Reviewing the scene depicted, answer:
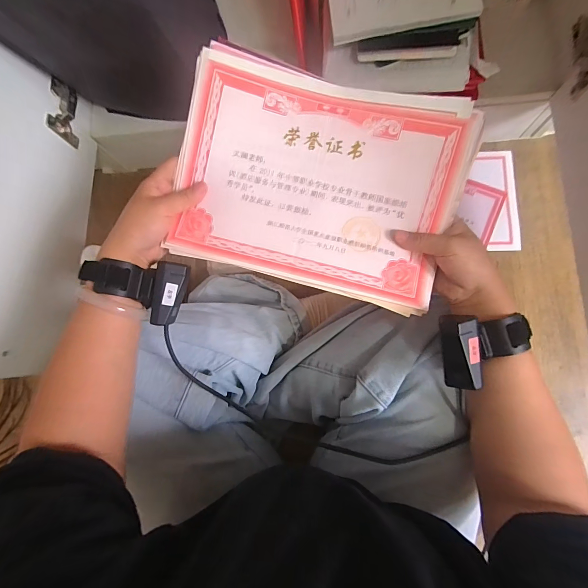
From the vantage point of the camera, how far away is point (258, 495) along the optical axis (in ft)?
0.897

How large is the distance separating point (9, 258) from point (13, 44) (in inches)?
10.43

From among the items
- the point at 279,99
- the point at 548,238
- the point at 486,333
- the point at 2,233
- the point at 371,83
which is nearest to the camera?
the point at 486,333

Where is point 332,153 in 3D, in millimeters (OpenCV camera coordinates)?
(42, -152, 353)

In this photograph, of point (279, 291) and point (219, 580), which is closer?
point (219, 580)

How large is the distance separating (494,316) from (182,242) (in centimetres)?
32.9

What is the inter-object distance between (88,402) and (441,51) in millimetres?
607

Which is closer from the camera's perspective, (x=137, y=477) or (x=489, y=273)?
(x=489, y=273)

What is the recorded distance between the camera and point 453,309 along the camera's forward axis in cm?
35.0

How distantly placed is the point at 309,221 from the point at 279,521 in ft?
0.886

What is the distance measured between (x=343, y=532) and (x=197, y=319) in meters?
0.311

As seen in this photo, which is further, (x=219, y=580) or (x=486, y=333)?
(x=486, y=333)

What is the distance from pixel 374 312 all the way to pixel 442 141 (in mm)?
200

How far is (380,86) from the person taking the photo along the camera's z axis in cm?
47.8

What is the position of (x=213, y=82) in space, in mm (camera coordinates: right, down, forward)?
(-84, -221, 342)

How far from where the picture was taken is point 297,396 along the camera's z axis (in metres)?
0.465

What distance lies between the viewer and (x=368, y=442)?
38.9cm

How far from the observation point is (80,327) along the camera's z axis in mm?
315

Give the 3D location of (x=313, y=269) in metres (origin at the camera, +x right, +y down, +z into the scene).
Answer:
(0.020, -0.026, 0.343)

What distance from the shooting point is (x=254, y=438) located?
1.603 feet

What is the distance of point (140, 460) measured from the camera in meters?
0.374

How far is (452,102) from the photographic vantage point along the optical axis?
327 mm

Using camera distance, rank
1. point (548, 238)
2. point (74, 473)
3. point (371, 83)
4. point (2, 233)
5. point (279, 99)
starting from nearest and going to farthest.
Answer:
point (74, 473)
point (279, 99)
point (2, 233)
point (371, 83)
point (548, 238)
